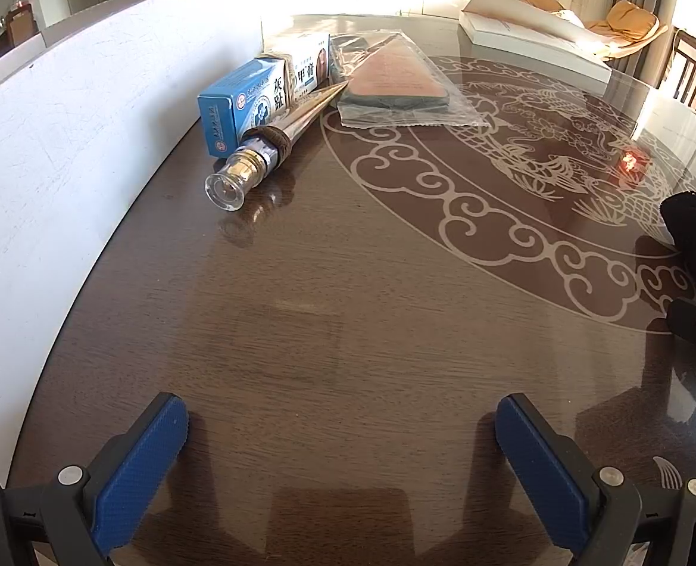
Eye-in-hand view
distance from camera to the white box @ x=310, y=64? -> It's about 23.3 centimetres away.
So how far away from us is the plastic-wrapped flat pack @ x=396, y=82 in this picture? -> 24.0 centimetres, roughly.
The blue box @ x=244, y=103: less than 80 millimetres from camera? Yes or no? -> No
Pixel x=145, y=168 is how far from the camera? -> 18.2 centimetres from the camera.
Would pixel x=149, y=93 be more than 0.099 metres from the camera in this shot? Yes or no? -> Yes
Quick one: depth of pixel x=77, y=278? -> Depth: 13.7 centimetres.
